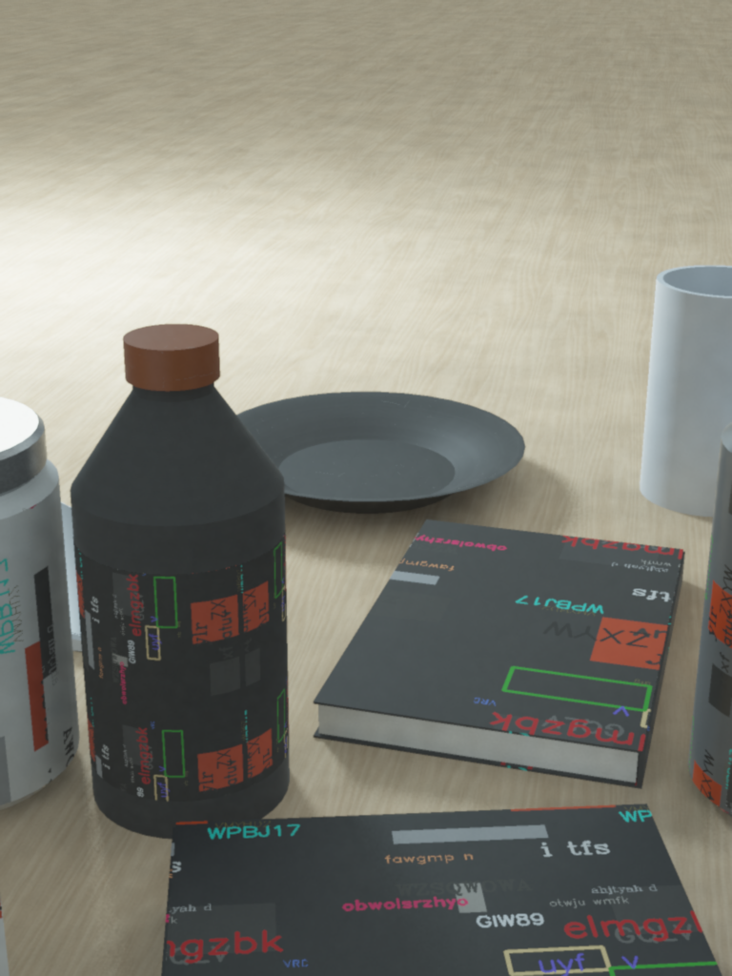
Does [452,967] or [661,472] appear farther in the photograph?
[661,472]

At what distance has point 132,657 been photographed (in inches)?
18.30

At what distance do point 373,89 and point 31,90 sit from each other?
0.542 metres

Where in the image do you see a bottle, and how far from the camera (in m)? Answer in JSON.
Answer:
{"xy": [182, 598], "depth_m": 0.455}

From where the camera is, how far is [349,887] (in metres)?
0.418

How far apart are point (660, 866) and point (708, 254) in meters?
0.941

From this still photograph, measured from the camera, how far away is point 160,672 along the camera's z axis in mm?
465

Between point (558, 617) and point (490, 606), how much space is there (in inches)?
1.13

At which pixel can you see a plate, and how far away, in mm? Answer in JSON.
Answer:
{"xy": [381, 448], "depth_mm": 821}

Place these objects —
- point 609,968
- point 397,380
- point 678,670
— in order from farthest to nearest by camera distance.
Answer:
point 397,380 → point 678,670 → point 609,968

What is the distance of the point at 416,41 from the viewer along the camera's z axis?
3122 millimetres

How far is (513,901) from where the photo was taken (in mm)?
413

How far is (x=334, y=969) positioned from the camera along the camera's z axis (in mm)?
386

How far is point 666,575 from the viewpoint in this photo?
644mm

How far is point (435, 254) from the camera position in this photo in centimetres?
128.3

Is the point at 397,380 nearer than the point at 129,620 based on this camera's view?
No

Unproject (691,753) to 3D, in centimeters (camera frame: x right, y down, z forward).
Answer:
(11.4, 9.3, 51.2)

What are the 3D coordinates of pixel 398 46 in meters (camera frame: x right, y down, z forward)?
(0.068, -0.910, 3.023)

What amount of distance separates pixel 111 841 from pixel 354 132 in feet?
5.131
